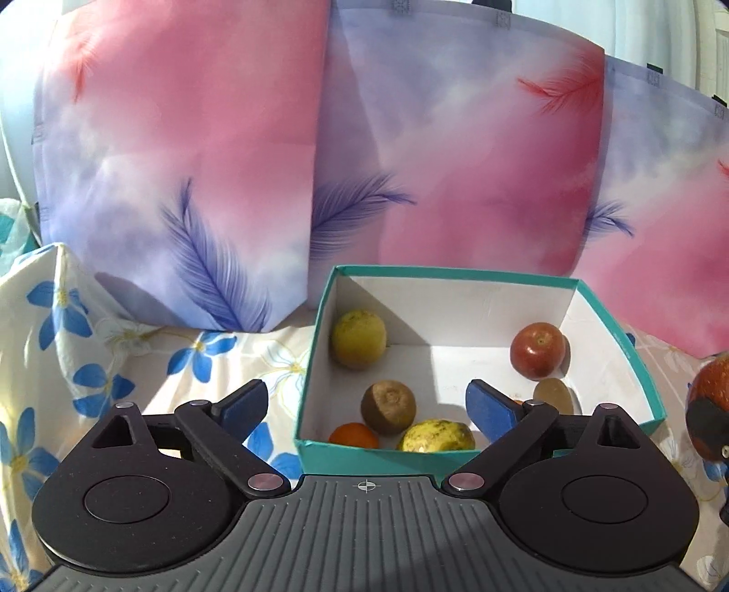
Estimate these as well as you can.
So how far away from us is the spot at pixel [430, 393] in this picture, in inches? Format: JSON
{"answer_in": 14}

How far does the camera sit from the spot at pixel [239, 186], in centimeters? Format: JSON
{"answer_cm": 34}

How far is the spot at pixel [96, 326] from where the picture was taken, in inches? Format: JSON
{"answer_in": 12}

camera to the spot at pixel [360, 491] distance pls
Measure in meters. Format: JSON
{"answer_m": 0.06}

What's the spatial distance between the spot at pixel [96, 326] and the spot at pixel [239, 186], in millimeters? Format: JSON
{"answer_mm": 244}

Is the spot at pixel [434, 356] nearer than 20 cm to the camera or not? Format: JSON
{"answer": false}

